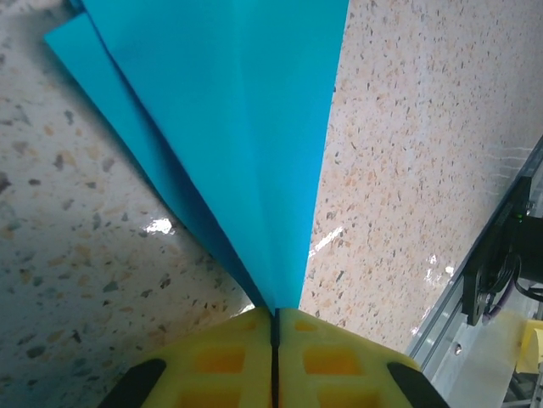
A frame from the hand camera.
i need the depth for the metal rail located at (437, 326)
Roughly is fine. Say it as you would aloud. Two hundred forty-eight millimetres.
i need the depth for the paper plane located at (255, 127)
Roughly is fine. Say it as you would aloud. Eighty-four millimetres.
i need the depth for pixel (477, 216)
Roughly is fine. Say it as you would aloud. Two hundred seventy-five millimetres.
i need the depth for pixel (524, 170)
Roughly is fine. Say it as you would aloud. Three hundred ninety-nine millimetres.
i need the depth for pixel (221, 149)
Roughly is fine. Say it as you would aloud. Seventy-five millimetres.
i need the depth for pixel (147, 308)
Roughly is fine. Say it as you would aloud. Seventy-seven millimetres.
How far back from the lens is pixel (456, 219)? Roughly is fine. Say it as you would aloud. Two hundred thirty-four millimetres.
